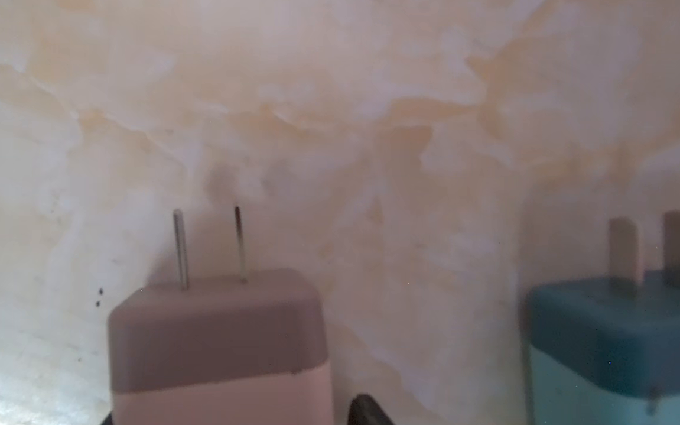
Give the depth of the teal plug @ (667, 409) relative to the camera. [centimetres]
approximately 9.5 cm
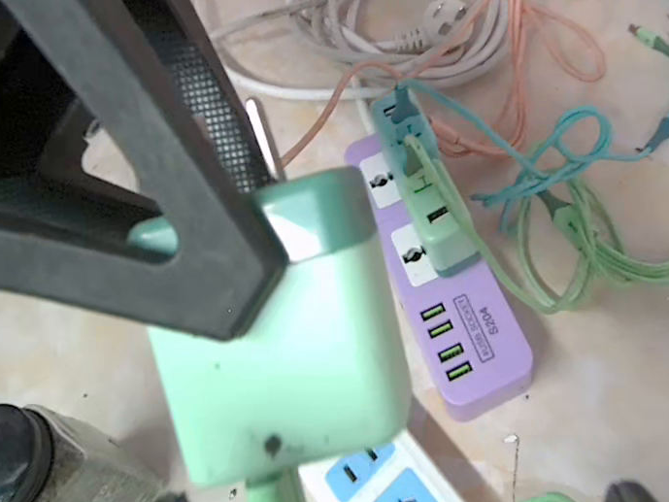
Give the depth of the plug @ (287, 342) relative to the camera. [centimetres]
approximately 11.4 cm
